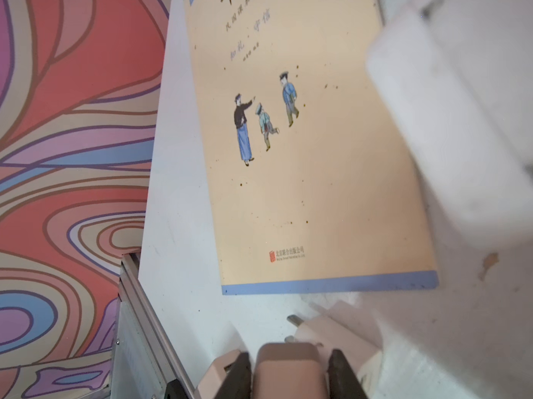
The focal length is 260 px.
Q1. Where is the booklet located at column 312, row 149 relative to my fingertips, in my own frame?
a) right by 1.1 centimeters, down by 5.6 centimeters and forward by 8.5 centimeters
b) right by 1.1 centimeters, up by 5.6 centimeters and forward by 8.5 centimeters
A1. b

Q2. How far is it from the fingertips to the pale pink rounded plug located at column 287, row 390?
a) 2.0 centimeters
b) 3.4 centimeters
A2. a

